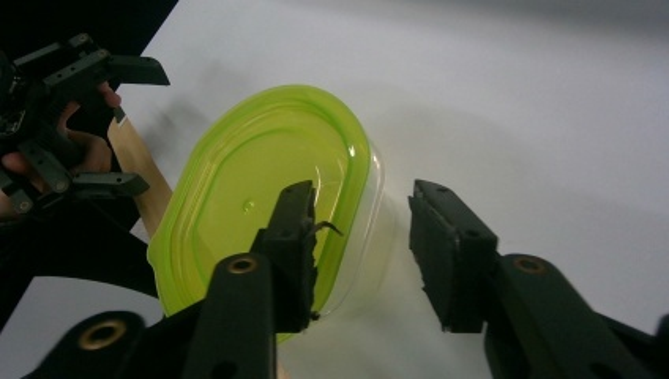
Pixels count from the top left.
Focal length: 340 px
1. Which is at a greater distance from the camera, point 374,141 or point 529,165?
Point 374,141.
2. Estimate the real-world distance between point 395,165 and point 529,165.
Around 6.1 centimeters.
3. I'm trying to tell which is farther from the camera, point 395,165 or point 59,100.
Point 59,100.
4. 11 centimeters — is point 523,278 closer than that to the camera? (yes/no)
Yes.
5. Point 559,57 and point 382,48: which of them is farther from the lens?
Point 382,48.
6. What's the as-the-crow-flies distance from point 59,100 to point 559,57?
Around 31.7 centimeters.
